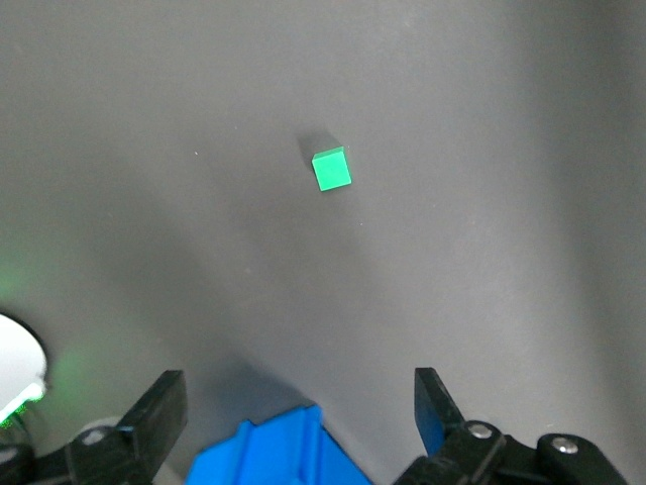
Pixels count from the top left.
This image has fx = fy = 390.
Measured from the camera, the blue bin at (266, 460) is 546mm away.
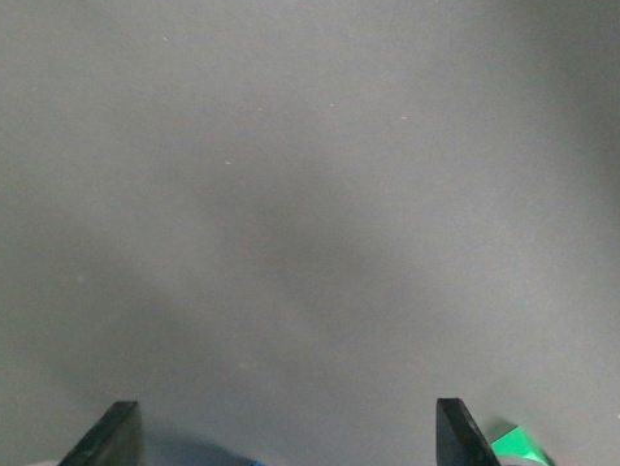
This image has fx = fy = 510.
Measured from the camera, the green cube at (514, 449) is 474mm away.
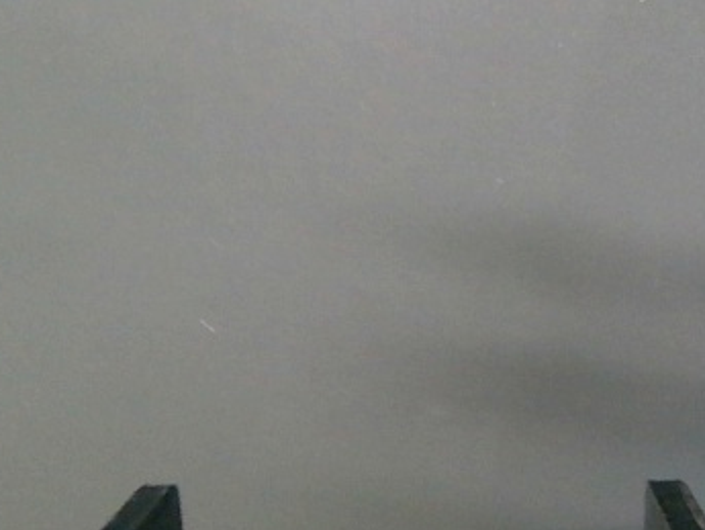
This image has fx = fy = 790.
Measured from the camera, the surface at (203, 281) is 529mm away.
